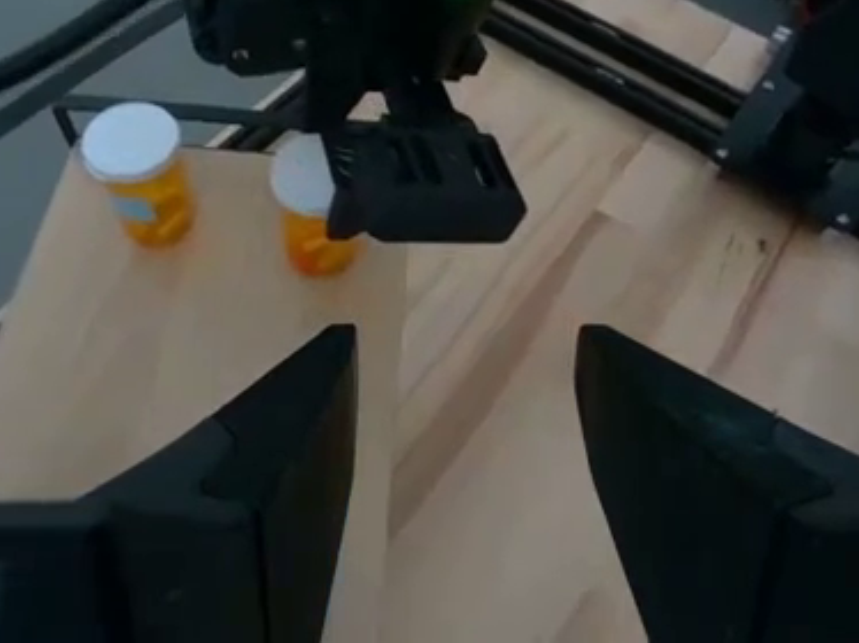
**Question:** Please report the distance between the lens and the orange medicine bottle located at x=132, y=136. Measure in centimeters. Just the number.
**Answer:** 34.8

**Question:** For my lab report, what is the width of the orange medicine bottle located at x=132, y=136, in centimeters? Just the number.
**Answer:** 3.6

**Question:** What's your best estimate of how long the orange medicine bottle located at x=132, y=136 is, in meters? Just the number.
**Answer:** 0.075

